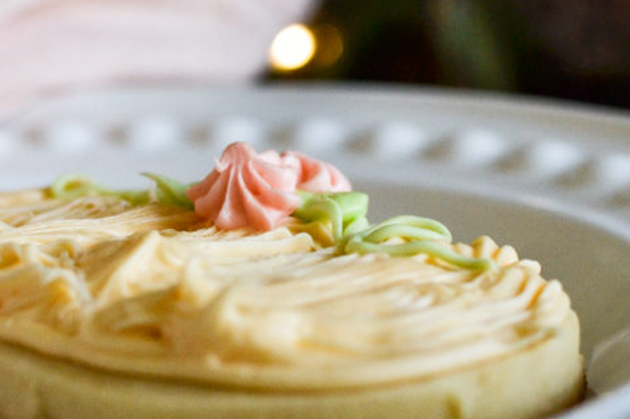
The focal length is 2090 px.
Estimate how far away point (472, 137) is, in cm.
30.8
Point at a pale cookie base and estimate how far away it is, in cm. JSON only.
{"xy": [187, 413], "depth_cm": 21.5}
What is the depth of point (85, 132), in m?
0.327
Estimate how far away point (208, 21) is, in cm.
37.5
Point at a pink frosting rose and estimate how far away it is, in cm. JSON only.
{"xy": [260, 188], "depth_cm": 25.1}
